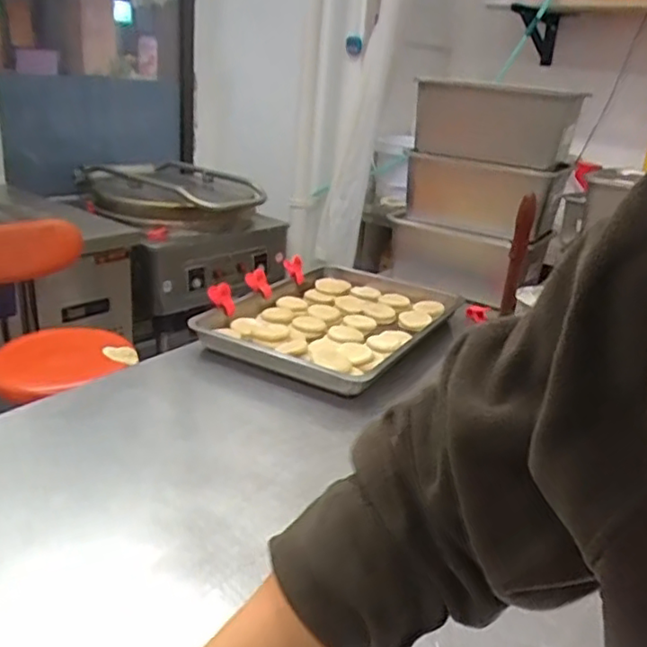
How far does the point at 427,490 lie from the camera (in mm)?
335

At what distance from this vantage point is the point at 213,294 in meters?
1.134

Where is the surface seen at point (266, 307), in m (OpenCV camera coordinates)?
(-0.109, -0.030, 1.219)

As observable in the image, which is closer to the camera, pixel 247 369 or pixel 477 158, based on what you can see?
pixel 247 369

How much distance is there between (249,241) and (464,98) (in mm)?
989

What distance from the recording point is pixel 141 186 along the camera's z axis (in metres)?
2.114

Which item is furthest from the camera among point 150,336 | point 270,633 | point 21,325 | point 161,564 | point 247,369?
point 150,336

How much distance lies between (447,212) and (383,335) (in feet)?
1.505

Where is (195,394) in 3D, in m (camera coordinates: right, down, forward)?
(-0.185, 0.103, 0.921)

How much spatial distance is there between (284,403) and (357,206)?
1.739 metres

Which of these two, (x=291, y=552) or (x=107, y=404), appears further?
(x=107, y=404)

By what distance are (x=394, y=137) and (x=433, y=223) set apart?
59.15 inches

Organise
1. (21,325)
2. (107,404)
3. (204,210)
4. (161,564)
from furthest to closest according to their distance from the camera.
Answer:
(204,210)
(21,325)
(107,404)
(161,564)

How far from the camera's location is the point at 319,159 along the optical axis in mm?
2770

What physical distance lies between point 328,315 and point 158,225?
1.043 m

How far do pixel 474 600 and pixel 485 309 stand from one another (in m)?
1.000

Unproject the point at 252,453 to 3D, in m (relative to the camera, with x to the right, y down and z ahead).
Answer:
(-0.089, 0.164, 0.802)

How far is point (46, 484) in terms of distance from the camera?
691 millimetres

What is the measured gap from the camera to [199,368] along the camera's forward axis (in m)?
0.997

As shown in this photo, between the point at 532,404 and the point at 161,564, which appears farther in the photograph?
the point at 161,564

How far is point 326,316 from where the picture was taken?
1.218 metres

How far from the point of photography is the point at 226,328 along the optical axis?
110.8 centimetres

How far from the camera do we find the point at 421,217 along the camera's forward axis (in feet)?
4.852
